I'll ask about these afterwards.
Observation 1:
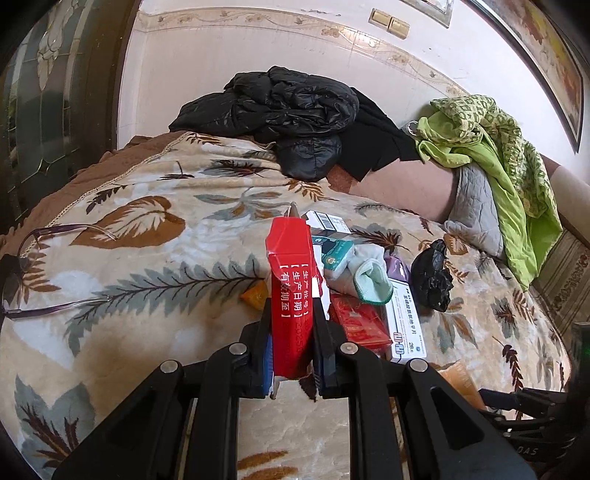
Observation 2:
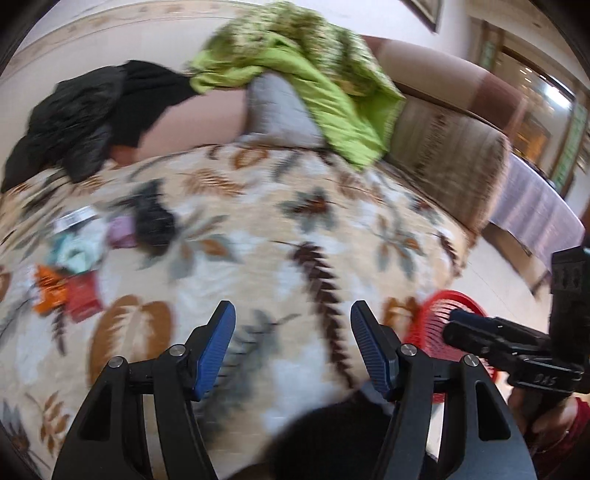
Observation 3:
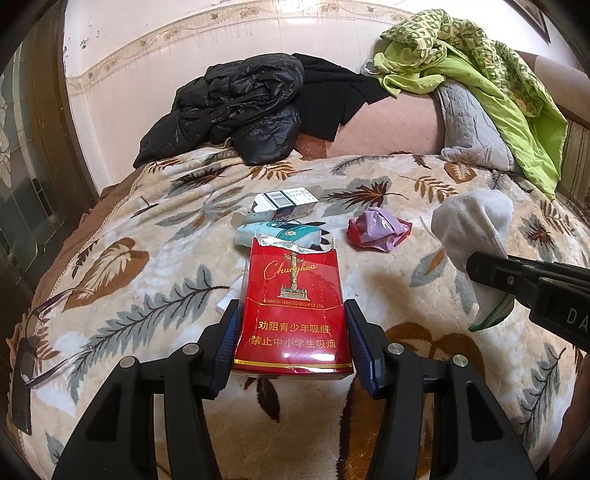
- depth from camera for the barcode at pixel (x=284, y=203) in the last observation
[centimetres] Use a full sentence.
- The distance between the lens and the barcode at pixel (x=284, y=203) in the last observation is 27.1 centimetres.
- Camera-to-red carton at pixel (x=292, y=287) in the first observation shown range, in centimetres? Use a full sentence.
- The distance between the camera and the red carton at pixel (x=292, y=287) in the first observation shown comes out to 8.7 centimetres.
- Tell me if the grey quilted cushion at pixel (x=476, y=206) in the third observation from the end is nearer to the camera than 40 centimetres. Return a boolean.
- False
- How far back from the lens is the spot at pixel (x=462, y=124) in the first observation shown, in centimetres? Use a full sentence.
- The camera sees the spot at pixel (x=462, y=124) in the first observation shown at a depth of 52.9 centimetres.
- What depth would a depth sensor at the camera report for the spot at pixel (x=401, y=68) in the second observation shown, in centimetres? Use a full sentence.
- Looking through the camera, the spot at pixel (x=401, y=68) in the second observation shown is about 58.9 centimetres away.
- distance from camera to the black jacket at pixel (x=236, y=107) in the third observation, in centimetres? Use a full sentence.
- The camera sees the black jacket at pixel (x=236, y=107) in the third observation at a depth of 46.3 centimetres.
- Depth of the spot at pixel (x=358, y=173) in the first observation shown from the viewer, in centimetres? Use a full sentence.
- Seen from the camera, the spot at pixel (x=358, y=173) in the first observation shown lies at a depth of 61.6 centimetres.
